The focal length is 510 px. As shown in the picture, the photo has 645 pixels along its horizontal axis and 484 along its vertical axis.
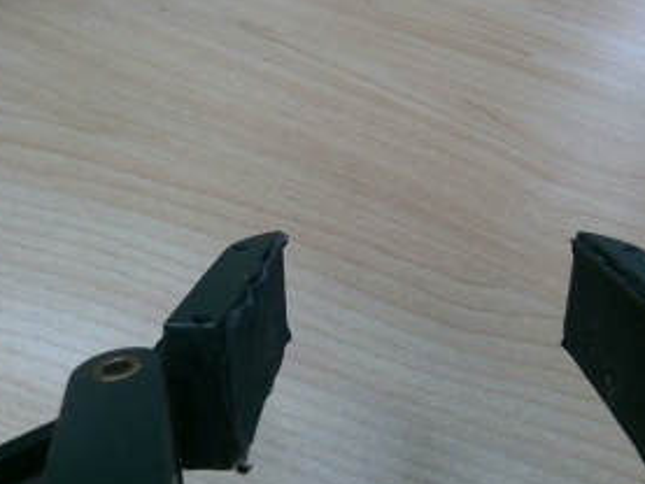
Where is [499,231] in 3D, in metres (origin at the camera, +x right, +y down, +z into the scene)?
(0.069, -0.004, 0.192)

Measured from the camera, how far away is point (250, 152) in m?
0.204

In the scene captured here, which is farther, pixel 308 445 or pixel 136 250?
pixel 136 250

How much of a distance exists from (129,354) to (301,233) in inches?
4.53

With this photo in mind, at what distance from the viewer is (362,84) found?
23.3cm

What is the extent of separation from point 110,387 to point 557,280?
16.2cm

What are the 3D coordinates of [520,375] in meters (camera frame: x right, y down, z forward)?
(0.064, 0.044, 0.159)

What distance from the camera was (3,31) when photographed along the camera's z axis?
0.761ft

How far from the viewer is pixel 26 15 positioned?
0.240 meters

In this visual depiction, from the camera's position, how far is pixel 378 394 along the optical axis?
0.153 meters

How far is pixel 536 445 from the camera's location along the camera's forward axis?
0.482ft

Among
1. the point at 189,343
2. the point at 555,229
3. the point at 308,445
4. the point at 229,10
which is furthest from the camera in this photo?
the point at 229,10

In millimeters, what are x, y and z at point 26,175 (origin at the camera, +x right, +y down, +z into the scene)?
(-103, -23, 190)

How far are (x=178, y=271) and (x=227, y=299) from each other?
0.328 feet

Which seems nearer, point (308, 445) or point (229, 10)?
point (308, 445)

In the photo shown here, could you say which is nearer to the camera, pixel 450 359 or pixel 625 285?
pixel 625 285

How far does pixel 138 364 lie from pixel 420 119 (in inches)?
7.16

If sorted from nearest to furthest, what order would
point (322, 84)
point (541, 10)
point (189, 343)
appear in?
1. point (189, 343)
2. point (322, 84)
3. point (541, 10)

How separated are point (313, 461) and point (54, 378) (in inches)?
2.99

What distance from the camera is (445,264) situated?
18.1 cm

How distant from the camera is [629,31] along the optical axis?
285mm

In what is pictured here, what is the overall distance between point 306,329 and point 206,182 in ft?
0.228

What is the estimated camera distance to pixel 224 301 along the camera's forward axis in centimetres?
7.8
